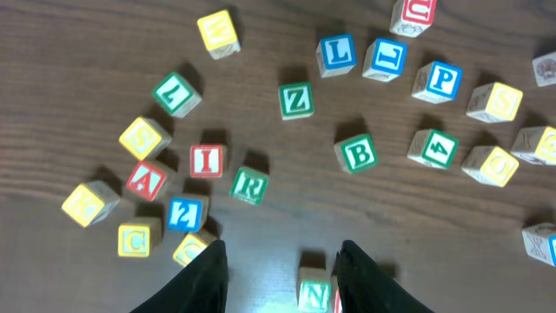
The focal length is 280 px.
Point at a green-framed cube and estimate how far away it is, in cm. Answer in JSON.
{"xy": [176, 96], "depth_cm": 26.3}
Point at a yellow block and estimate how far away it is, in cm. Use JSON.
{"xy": [215, 24], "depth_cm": 26.1}
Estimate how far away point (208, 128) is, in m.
0.29
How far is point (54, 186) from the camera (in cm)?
29.3
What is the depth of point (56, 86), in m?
0.29
